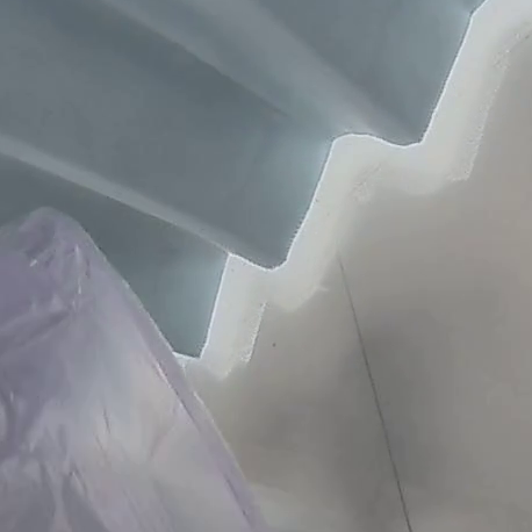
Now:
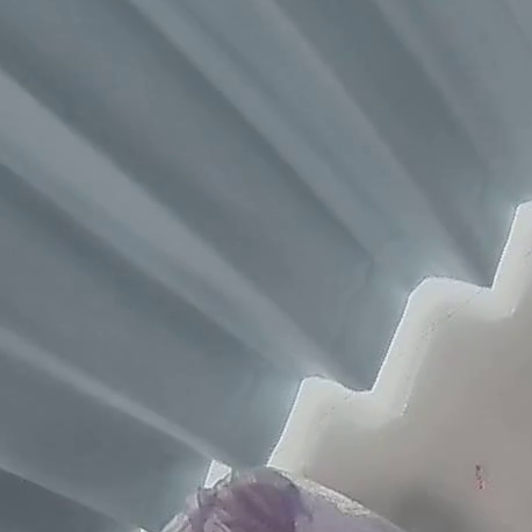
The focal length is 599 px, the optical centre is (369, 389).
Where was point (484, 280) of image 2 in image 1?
out of view
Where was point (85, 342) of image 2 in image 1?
[21, 99]
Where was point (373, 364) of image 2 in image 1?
[423, 105]
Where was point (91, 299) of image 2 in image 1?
[24, 42]
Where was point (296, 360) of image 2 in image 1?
[320, 107]
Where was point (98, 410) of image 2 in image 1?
[74, 198]
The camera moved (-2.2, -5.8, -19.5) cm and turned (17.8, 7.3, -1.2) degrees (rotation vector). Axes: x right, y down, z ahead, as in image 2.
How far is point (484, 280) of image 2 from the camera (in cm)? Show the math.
Same point in image 1: out of view, so can't triangulate
Depth by eye ~ 74.5 cm
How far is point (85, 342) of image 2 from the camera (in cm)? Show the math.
Same point in image 1: (21, 99)
Lens distortion: too large to triangulate
Depth by eye ~ 64.0 cm
